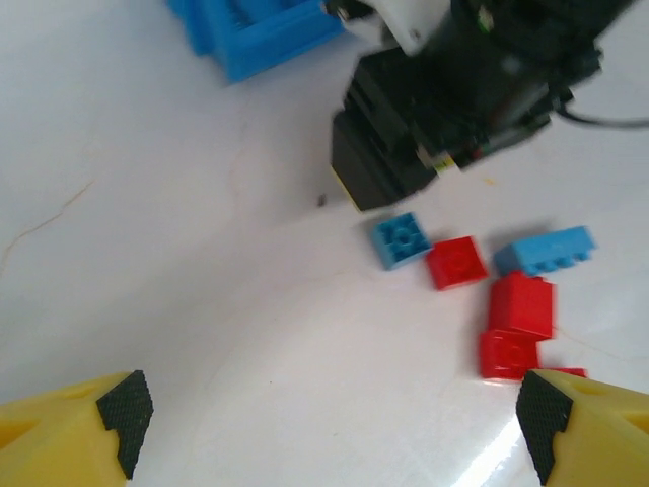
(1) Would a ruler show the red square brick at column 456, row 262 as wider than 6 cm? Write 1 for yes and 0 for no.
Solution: 0
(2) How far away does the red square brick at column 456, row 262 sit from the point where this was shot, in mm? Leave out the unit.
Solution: 281
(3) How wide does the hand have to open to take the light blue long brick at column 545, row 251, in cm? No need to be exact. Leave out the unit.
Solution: 3
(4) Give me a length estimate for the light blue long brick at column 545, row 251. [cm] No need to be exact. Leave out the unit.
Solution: 7
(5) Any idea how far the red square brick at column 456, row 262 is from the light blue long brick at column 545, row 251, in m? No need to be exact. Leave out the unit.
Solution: 0.06
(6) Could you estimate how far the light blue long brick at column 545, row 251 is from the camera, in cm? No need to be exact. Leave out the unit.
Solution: 28
